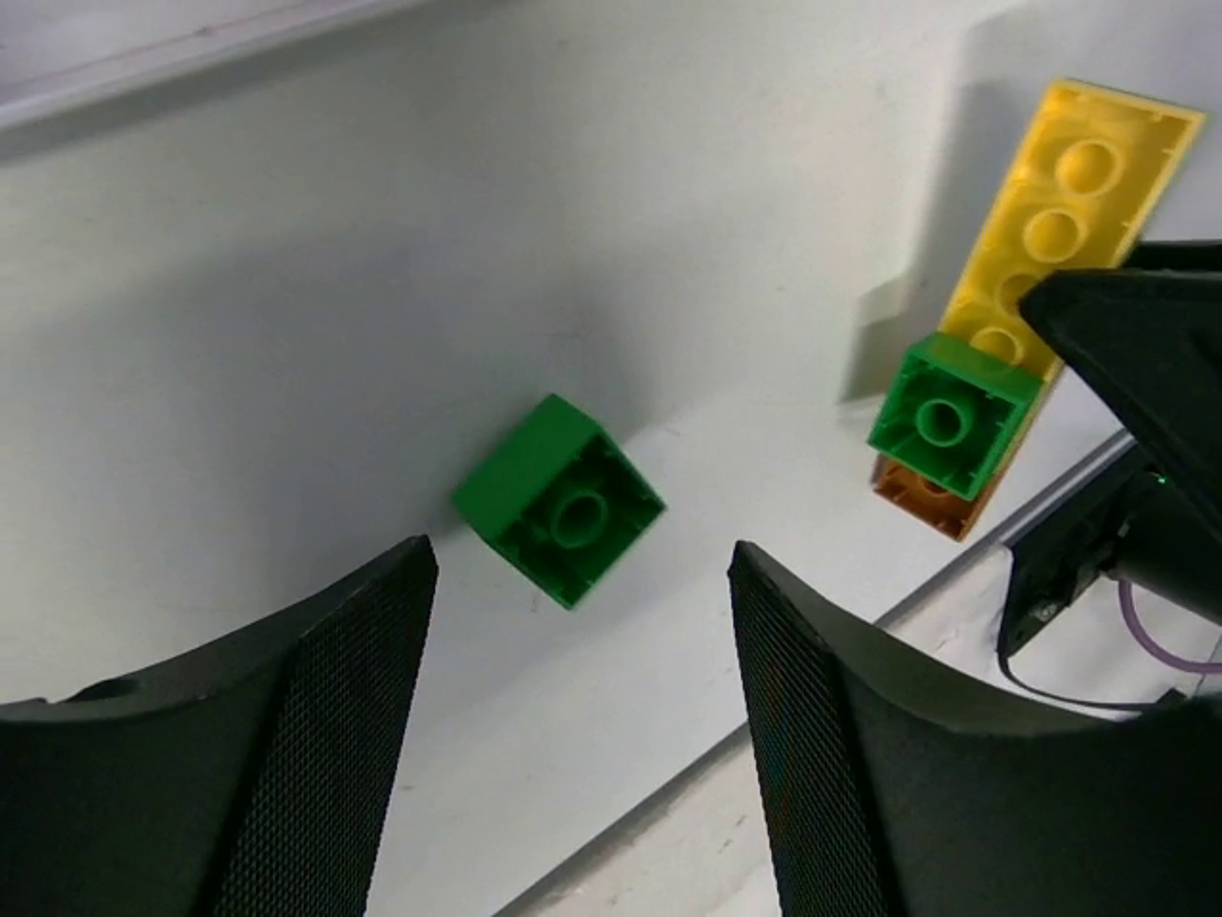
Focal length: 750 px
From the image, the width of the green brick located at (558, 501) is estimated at 3.4 centimetres.
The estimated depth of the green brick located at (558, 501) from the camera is 14.4 centimetres.
